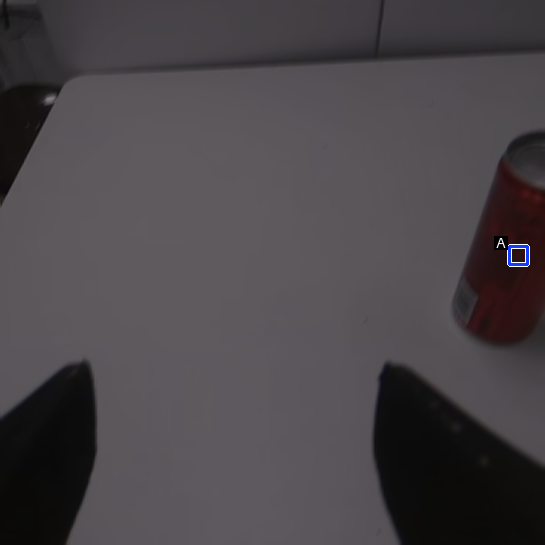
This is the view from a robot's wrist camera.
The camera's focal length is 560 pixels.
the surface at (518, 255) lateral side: right
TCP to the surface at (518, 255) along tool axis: 8.1 inches
